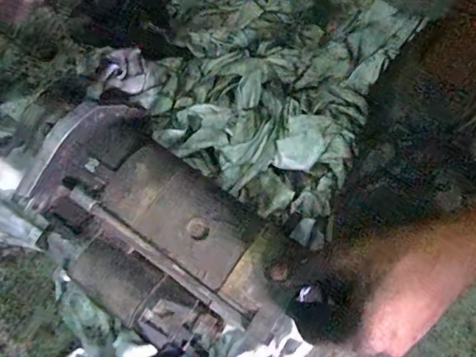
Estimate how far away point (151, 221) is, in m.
0.330
